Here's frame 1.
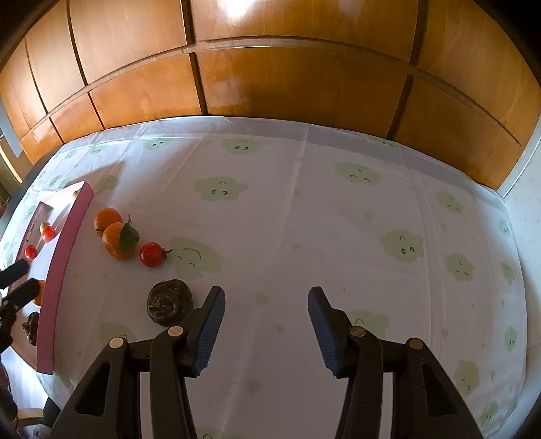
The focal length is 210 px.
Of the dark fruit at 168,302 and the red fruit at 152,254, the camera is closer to the dark fruit.
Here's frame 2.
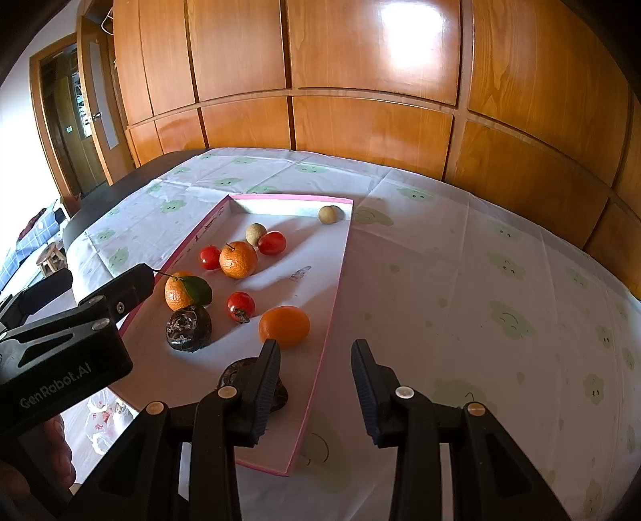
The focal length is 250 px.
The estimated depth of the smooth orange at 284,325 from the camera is 0.18 m.
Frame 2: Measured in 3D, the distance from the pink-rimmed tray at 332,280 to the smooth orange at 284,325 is 0.08 m.
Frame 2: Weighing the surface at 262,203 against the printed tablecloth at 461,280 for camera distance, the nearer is the printed tablecloth at 461,280.
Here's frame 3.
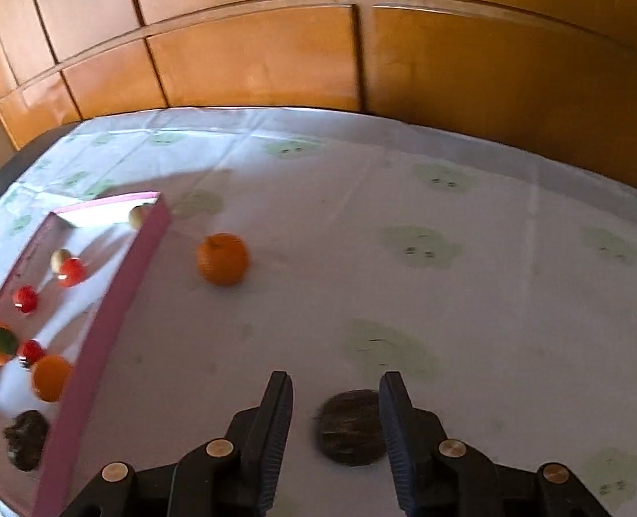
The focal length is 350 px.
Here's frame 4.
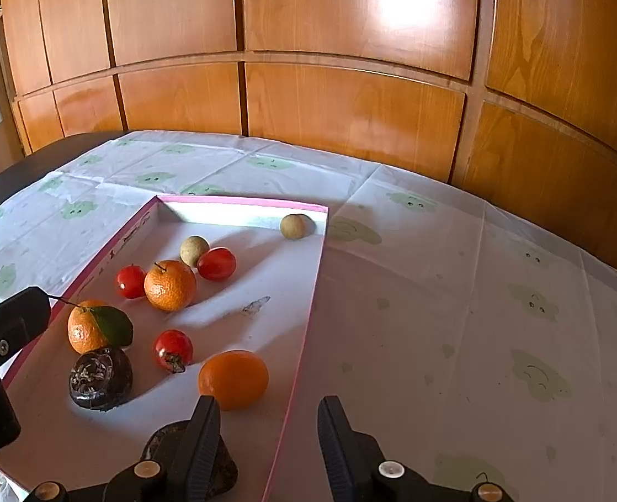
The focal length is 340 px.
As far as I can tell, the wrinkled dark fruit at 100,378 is 0.16 m from the camera.
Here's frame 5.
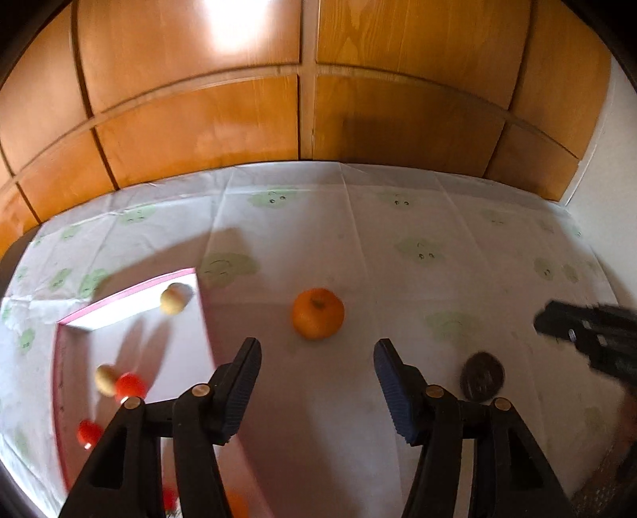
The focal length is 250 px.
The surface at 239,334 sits 0.19 m from the camera.
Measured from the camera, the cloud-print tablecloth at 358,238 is 0.26 m away.
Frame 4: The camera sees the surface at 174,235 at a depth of 0.32 m.
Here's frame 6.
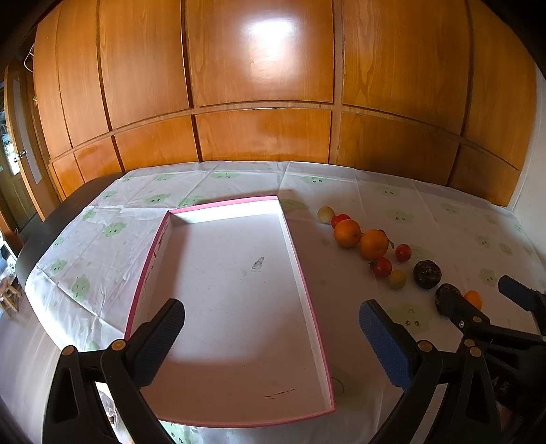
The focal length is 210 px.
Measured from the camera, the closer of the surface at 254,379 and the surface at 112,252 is the surface at 254,379.
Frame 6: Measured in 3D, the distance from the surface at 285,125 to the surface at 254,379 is 0.52 m.
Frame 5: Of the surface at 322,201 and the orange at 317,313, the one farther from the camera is the surface at 322,201.
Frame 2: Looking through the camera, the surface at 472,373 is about 0.17 m away.
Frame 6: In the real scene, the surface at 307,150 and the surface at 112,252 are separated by 0.50 m, point to point.
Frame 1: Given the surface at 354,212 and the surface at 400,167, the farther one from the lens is the surface at 400,167.
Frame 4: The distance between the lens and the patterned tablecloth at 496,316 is 0.27 m.
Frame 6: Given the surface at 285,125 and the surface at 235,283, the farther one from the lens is the surface at 285,125.
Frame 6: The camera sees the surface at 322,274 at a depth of 0.25 m.
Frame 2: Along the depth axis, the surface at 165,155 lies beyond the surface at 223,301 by 0.48 m.
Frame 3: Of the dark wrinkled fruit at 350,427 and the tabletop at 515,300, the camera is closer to the dark wrinkled fruit.
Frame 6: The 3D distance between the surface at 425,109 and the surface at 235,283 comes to 0.58 m.
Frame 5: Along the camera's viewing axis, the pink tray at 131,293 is 0.17 m out.
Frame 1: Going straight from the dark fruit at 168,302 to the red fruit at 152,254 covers 0.06 m.
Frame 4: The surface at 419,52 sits 0.41 m from the camera.
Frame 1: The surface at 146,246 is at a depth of 0.19 m.
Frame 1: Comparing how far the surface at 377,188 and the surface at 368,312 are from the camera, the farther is the surface at 377,188.
